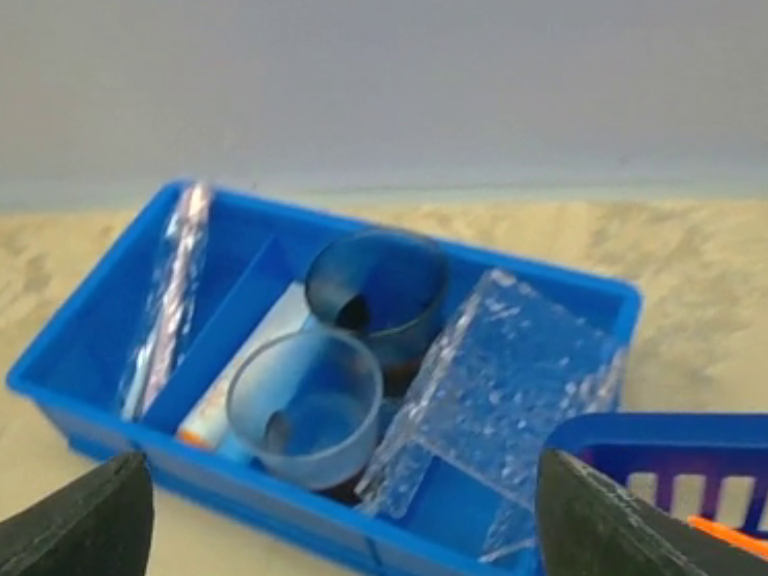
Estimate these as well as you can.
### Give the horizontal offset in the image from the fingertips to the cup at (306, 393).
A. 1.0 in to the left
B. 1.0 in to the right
A

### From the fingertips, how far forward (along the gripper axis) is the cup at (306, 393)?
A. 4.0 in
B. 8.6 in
B

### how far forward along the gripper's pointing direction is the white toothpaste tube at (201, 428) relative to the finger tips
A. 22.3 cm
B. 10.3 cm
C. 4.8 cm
A

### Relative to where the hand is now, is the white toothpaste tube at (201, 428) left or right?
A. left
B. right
A

